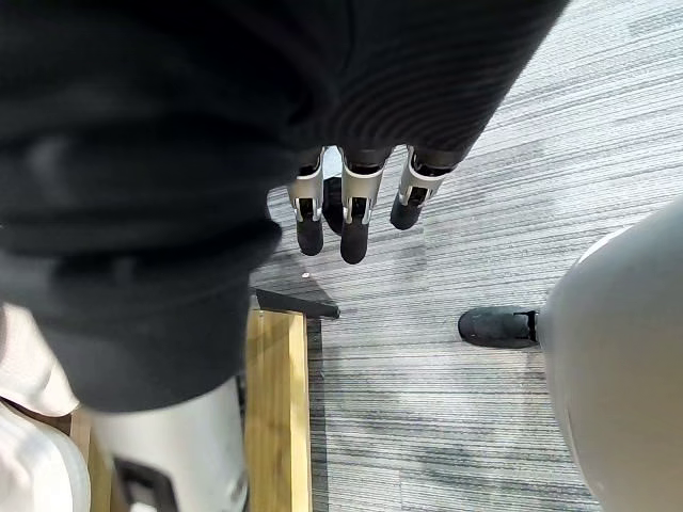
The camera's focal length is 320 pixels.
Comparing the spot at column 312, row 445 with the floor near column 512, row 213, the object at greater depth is the spot at column 312, row 445.
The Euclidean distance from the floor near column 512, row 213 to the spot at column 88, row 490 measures 618 mm.
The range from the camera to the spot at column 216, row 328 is 79 mm.
